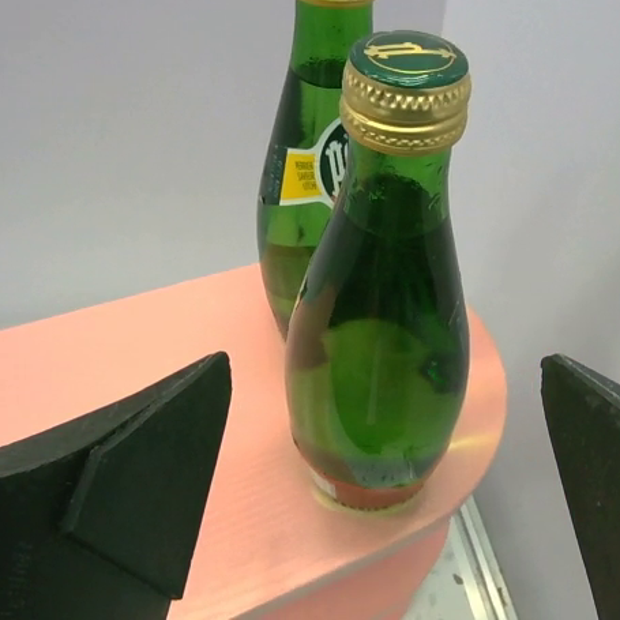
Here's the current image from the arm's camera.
remaining stroke from the gripper tips to the gold cap at (x=408, y=85) (m)	0.015
the gold cap at (x=408, y=85) sideways distance from gripper (m; count right as positive)	+0.005
